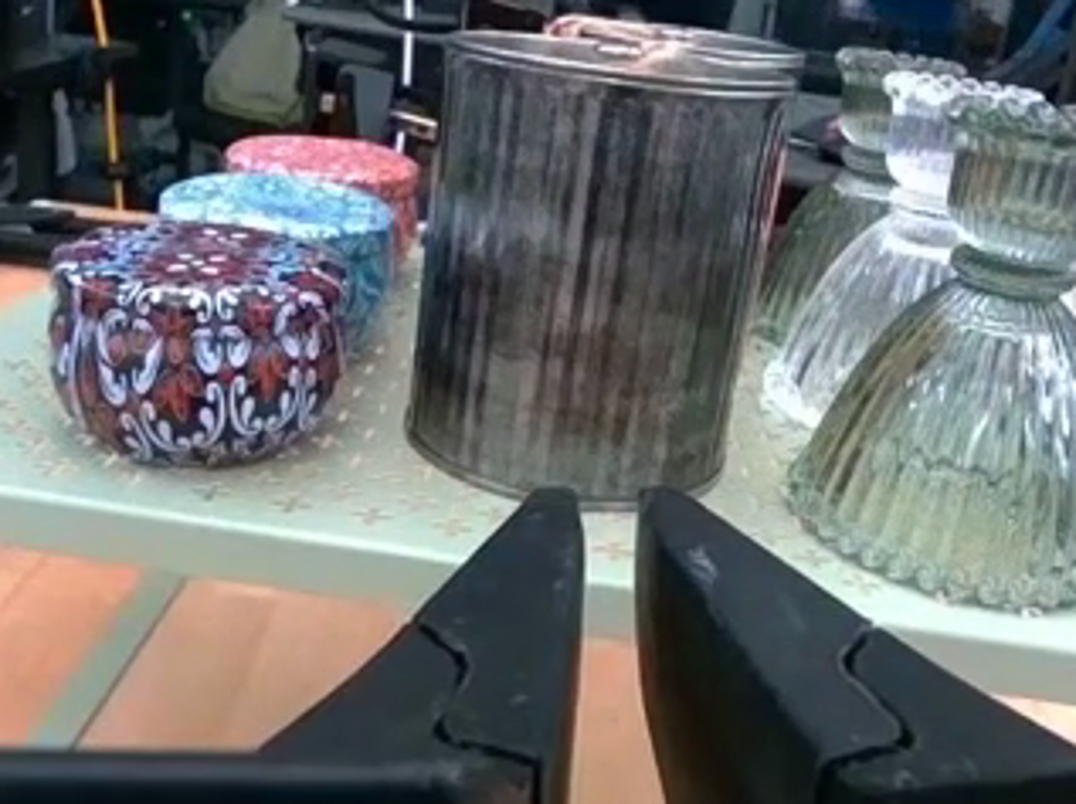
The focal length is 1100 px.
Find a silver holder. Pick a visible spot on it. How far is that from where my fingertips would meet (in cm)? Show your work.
Where the fingertips would meet: at (599, 534), depth ~ 11.0 cm
Silver holder: at (599, 269), depth ~ 20.9 cm
Forward = object depth - fingertip depth = 20.9 - 11.0 = 9.9 cm
Right of the fingertips ~ 0.9 cm
Down from the fingertips ~ -3.3 cm
Distance = sqrt(forward**2 + right**2 + down**2) = sqrt(9.9**2 + 0.9**2 + (-3.3)**2) = 10.5 cm
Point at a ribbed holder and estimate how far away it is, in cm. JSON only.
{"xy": [972, 368], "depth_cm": 20.9}
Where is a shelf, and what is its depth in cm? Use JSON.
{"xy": [324, 500], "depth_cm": 21.5}
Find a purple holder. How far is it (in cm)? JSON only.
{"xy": [191, 340], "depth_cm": 20.7}
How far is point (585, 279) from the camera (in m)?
0.210
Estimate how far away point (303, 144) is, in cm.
34.8
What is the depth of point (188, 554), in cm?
20.4
